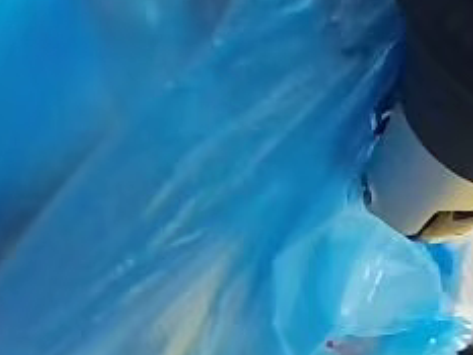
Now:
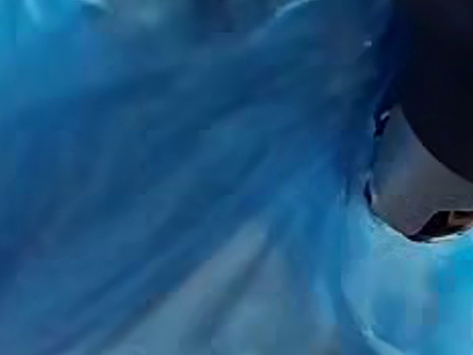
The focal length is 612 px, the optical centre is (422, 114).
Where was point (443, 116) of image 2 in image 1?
on the gripper
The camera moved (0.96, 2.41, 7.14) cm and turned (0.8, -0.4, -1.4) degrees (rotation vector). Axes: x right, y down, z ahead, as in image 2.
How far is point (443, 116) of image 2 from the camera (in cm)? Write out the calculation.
In image 1: it moves with the camera, so can't triangulate
Depth ≈ 8.9 cm
